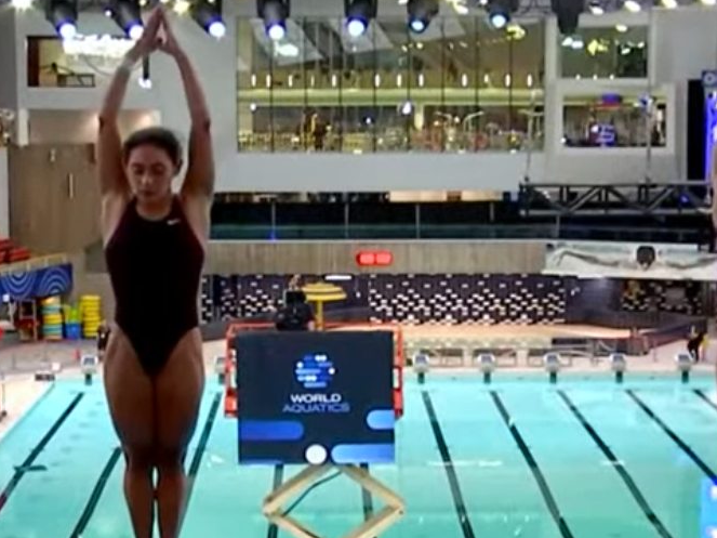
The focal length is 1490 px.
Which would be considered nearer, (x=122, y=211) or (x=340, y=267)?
(x=122, y=211)

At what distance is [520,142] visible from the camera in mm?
28838

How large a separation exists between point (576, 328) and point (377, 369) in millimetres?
17828

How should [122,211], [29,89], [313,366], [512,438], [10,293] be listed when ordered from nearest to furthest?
[122,211] < [313,366] < [512,438] < [10,293] < [29,89]

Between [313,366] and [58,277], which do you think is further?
[58,277]

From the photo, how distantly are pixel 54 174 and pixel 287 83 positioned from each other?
16.4 feet

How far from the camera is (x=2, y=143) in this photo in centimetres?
2841

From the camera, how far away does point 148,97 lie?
92.6 ft

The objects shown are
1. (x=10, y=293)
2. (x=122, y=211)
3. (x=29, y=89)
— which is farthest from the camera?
(x=29, y=89)

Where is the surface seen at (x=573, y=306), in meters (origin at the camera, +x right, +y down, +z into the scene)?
(4.22, 0.74, 29.01)

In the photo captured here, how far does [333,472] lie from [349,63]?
50.6 feet

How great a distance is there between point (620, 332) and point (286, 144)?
752 cm

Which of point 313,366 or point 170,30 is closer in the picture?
point 170,30

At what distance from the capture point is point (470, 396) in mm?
21481

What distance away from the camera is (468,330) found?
28126mm

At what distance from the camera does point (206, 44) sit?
1143 inches

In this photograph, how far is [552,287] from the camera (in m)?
29.1

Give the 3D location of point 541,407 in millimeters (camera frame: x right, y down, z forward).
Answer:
(2541, 1925, 20553)

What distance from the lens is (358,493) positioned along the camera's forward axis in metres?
16.0

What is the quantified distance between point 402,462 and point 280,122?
13.5 meters

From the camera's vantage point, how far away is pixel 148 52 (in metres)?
4.84

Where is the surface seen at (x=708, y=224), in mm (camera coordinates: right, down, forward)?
(5451, -693, 22924)

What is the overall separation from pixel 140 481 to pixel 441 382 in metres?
18.0
